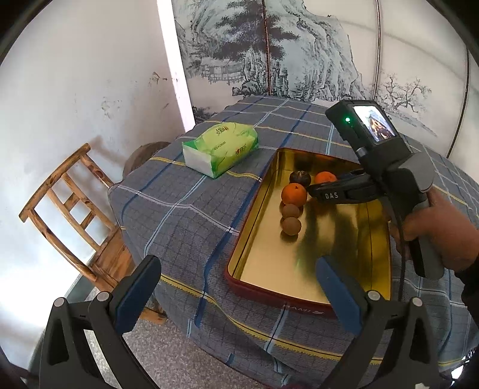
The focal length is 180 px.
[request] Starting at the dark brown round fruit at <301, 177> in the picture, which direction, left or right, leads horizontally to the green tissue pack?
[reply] left
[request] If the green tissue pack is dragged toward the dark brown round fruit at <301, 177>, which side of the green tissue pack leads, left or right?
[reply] right
